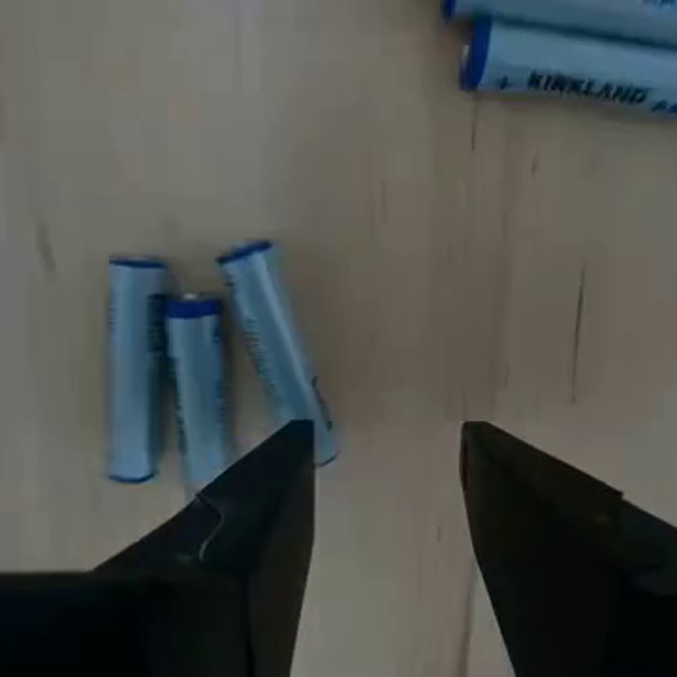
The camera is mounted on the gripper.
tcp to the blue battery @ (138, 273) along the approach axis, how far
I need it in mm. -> 9
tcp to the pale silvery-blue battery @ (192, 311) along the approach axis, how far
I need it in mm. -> 8
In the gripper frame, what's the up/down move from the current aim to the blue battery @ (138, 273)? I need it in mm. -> up by 29
